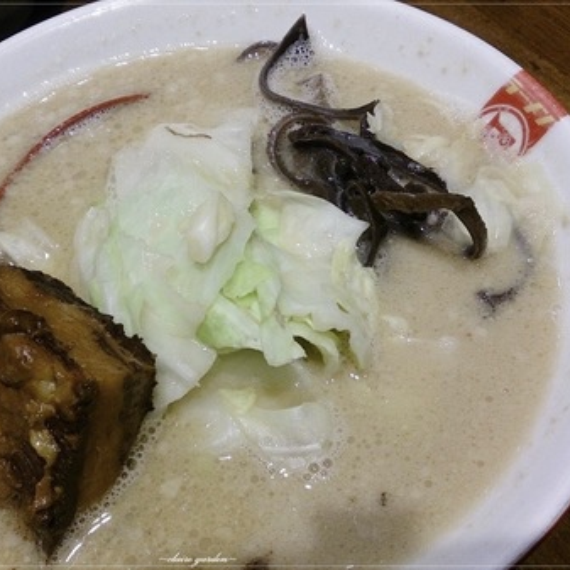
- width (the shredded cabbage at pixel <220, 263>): 8 centimeters
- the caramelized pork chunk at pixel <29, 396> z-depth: 29 centimeters
